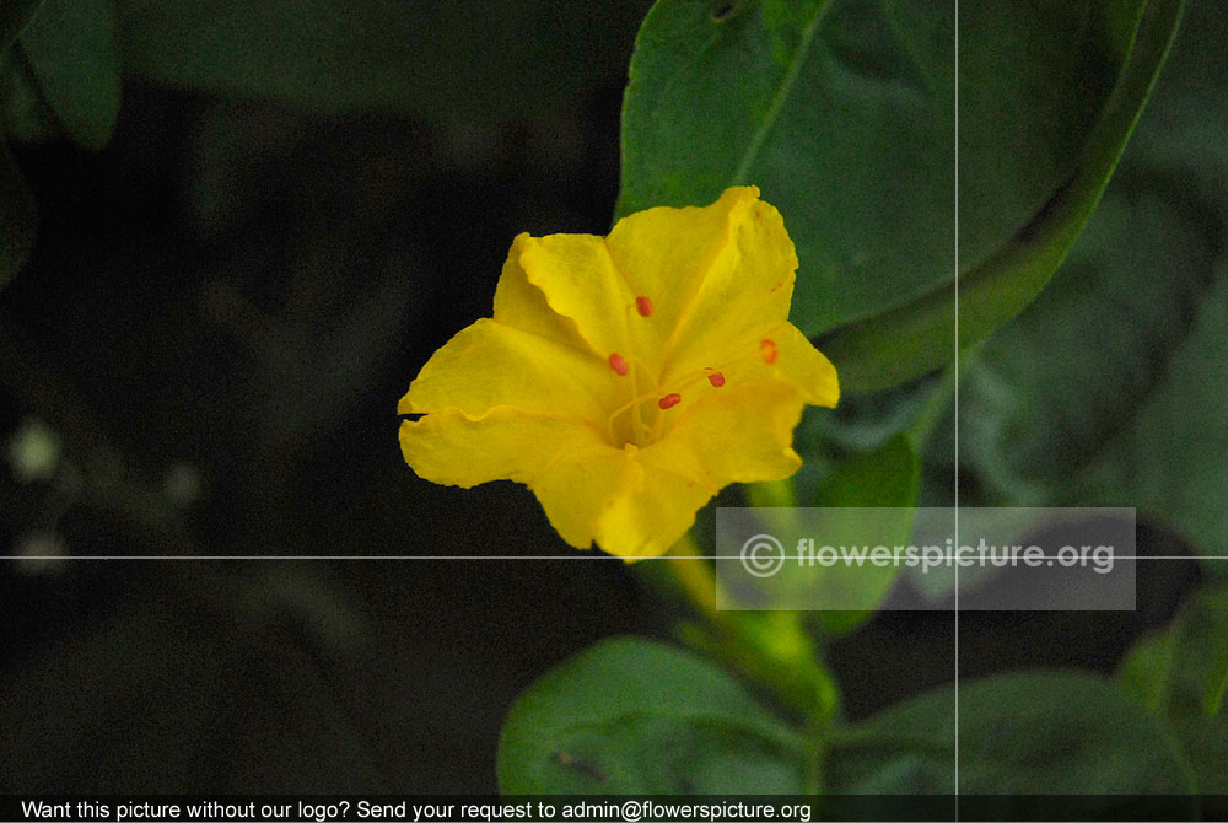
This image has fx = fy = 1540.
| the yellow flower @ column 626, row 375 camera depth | 10.7 cm |
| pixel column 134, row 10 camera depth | 11.4 cm |
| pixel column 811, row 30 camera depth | 10.9 cm |
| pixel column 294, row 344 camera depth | 12.3 cm |
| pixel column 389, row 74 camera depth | 11.7 cm |
